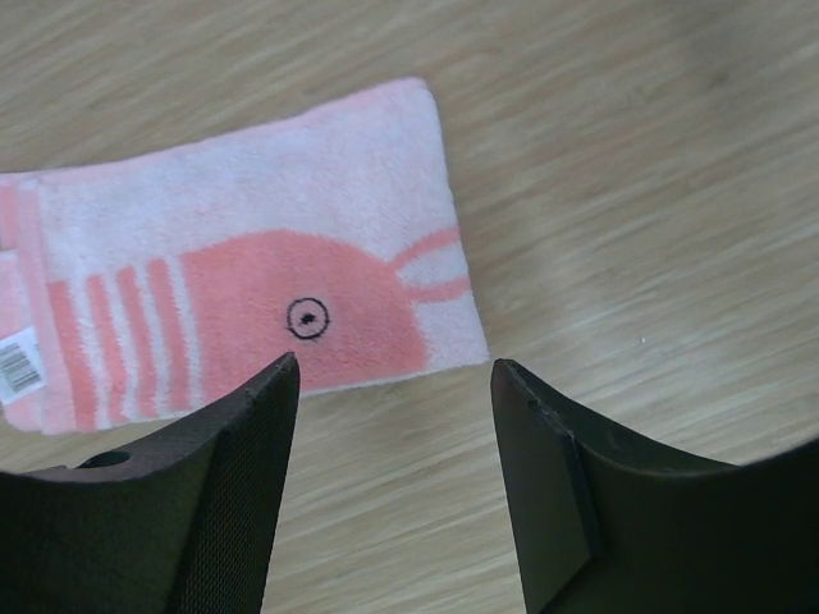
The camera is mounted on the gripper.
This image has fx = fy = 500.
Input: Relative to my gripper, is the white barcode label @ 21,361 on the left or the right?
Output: Left
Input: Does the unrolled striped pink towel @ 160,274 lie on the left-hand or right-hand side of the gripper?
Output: Left
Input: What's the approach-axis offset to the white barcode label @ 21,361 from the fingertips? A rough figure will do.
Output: 7 cm
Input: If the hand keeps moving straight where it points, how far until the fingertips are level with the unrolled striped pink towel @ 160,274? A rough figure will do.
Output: 9 cm
